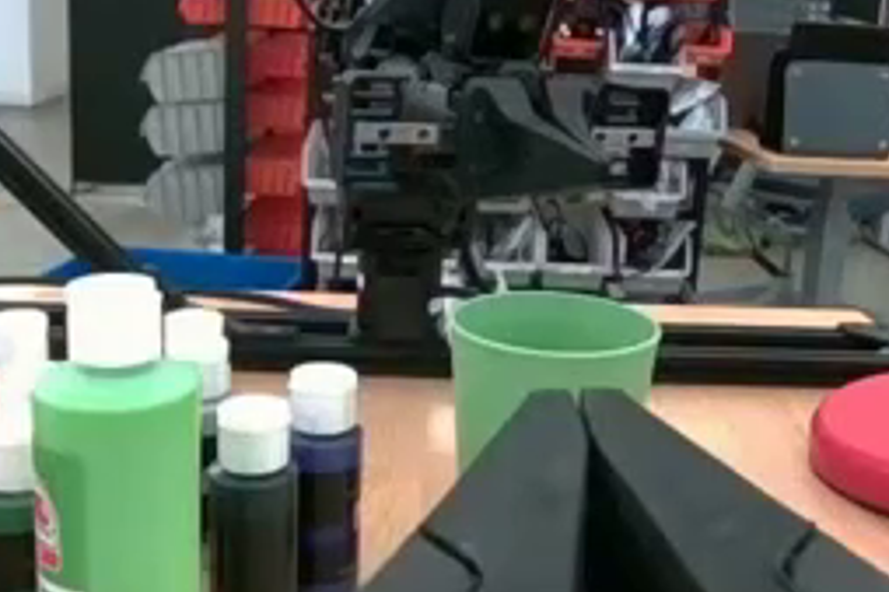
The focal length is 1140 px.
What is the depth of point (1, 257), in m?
3.628
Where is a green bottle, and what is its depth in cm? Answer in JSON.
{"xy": [117, 404], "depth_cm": 32.2}
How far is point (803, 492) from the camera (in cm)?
59.9
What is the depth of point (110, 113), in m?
4.356
